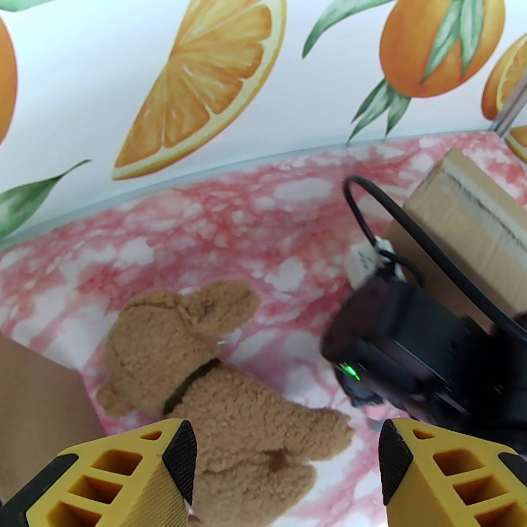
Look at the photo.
How far are the pincers' tips from the tan plush dog?
=> 0.169 m.
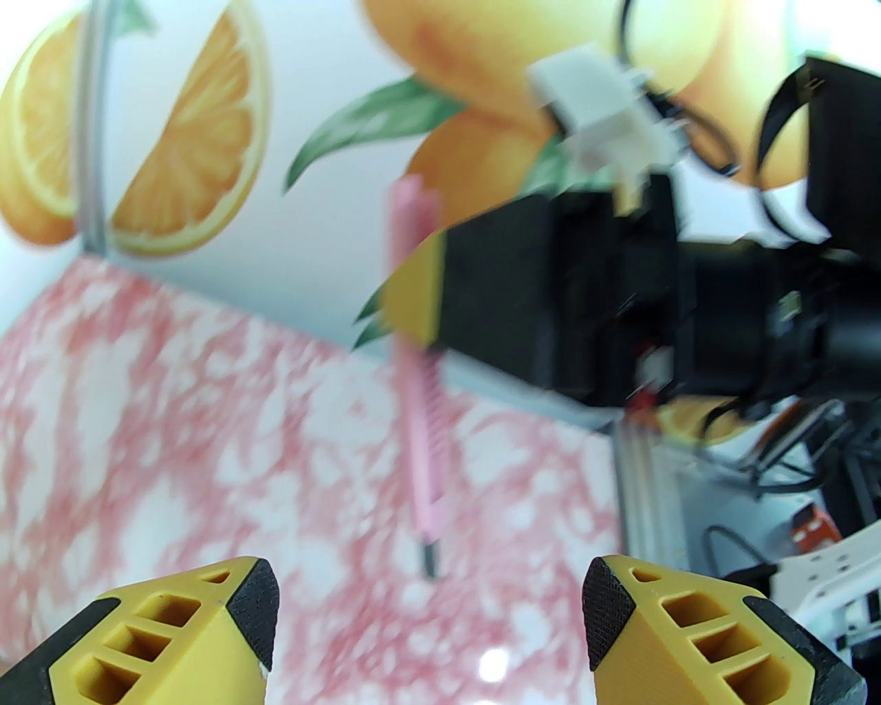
How far are the pincers' tips from the knife located at (423, 469)?
=> 0.071 m.
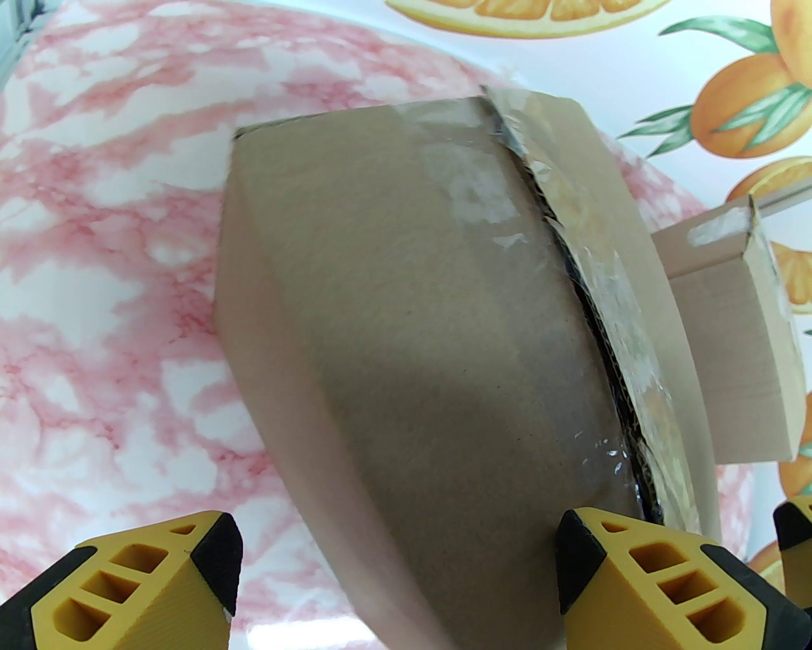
How far are the pincers' tips from the express box located at (406, 317)?
=> 0.049 m.
